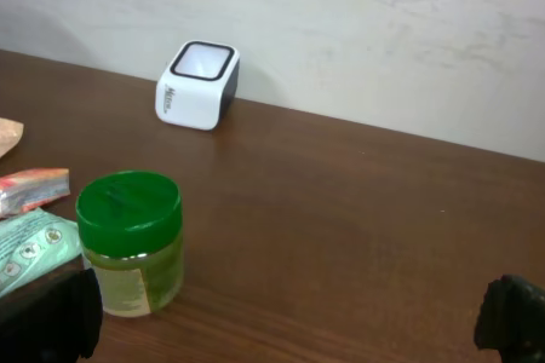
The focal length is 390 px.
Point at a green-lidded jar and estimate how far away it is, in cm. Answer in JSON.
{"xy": [128, 202], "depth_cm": 25.7}
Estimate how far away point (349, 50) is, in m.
0.580
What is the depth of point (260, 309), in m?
0.300
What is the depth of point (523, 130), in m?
0.573
